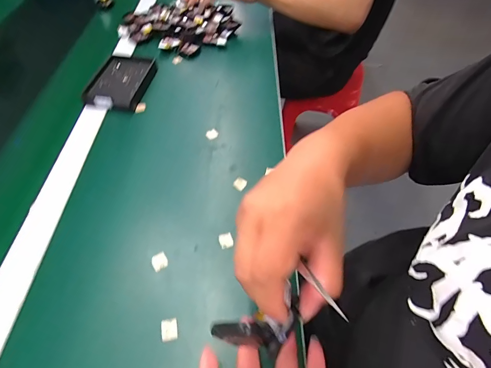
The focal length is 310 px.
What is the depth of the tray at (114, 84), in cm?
57.2
